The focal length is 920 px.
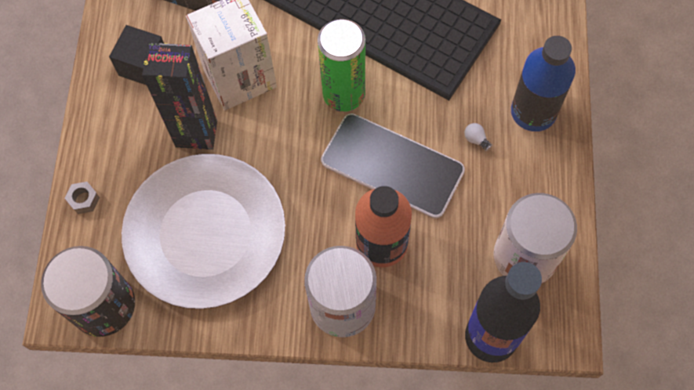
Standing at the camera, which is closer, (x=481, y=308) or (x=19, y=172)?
(x=481, y=308)

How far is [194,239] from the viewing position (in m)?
1.077

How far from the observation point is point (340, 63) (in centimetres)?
102.2

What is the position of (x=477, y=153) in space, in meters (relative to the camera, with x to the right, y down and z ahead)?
(0.157, -0.050, 1.114)

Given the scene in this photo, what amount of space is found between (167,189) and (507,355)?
43.6 centimetres

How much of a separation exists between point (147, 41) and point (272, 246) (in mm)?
300

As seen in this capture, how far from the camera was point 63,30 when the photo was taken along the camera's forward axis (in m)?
2.059

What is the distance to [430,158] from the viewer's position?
1104mm

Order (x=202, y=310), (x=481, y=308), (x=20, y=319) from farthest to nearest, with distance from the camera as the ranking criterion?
(x=20, y=319)
(x=202, y=310)
(x=481, y=308)

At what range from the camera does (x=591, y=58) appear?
6.590ft

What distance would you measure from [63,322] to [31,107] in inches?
41.81

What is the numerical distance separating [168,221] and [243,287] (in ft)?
0.417

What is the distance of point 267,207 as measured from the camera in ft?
3.541

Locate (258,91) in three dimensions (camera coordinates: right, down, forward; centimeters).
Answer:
(-10.9, -12.8, 113.8)

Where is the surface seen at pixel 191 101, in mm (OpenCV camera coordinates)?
(-168, -102, 1003)

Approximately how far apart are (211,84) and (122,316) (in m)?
0.313

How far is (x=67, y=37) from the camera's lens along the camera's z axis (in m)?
2.052

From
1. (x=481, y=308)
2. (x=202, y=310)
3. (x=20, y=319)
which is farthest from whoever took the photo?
(x=20, y=319)

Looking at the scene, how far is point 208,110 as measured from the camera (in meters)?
1.079

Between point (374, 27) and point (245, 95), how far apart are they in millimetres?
185

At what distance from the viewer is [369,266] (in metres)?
0.950
